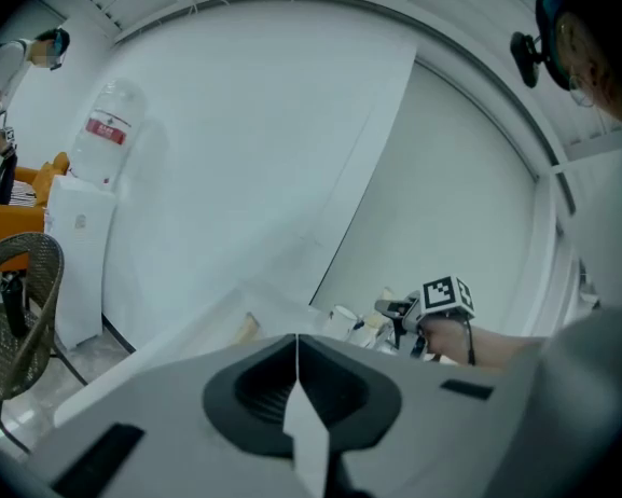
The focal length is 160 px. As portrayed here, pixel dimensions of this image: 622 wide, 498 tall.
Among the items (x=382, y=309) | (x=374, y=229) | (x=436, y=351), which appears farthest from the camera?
(x=374, y=229)

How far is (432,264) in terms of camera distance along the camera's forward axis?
0.68m

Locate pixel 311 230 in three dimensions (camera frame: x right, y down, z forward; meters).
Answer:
(0.000, -0.059, 0.502)

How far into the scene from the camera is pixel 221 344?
0.781ft

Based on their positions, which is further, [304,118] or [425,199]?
[425,199]

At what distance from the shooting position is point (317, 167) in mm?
496

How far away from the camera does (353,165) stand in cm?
49.9

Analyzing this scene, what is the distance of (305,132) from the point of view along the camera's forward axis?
490mm

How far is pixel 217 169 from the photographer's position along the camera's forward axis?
0.49 meters

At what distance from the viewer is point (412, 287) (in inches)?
26.76

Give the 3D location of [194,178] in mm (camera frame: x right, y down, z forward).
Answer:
(-418, -263, 485)

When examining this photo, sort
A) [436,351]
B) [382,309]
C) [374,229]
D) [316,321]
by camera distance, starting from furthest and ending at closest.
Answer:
[374,229], [316,321], [382,309], [436,351]

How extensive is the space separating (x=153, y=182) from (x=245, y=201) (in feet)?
1.48

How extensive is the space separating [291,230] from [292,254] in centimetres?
7.8

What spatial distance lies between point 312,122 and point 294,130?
70 millimetres

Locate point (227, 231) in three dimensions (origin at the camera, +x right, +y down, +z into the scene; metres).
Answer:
(-0.272, -0.061, 0.494)

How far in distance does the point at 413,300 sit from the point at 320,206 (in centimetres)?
36.1

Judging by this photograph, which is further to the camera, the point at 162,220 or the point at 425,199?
the point at 425,199

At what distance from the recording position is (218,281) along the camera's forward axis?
1.634ft

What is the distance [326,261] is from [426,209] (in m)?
0.57

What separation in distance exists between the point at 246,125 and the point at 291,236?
44.4 cm

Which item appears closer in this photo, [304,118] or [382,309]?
[382,309]

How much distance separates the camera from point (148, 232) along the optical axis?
1.587 feet
